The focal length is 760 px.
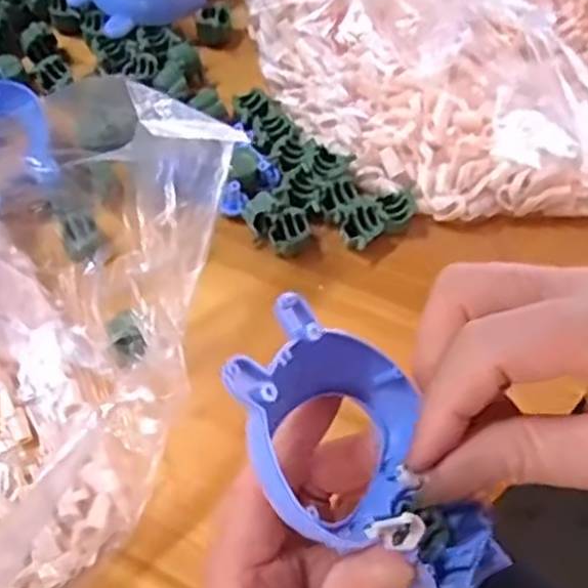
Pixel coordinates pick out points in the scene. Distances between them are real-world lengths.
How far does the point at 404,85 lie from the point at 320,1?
0.06 m

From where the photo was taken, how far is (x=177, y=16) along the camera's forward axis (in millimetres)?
396

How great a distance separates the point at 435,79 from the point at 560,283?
16.4 centimetres

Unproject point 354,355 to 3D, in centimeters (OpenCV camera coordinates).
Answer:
(1.8, 1.9, 22.7)

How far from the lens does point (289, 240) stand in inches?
12.92

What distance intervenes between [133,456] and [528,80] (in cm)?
23.5

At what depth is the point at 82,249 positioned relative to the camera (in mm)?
328

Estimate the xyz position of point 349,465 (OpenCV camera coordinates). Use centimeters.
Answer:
(1.8, 5.6, 24.6)

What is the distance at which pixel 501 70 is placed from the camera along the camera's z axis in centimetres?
35.3

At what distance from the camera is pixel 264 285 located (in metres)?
0.33

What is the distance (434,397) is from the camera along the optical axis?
0.21 metres

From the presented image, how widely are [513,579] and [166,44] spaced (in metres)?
0.39

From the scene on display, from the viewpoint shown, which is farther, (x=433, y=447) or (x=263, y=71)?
(x=263, y=71)

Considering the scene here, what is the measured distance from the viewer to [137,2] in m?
0.40

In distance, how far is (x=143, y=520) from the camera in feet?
0.91

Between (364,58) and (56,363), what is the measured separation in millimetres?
197

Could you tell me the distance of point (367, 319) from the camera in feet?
1.07

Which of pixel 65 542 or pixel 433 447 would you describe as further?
pixel 65 542

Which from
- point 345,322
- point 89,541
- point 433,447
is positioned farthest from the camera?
point 345,322

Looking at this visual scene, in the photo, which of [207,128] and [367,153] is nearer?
[207,128]

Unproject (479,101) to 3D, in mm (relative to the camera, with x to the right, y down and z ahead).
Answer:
(82, -85, 354)

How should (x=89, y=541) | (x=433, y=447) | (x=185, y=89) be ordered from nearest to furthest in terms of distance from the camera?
1. (x=433, y=447)
2. (x=89, y=541)
3. (x=185, y=89)

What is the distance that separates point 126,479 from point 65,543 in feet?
0.10
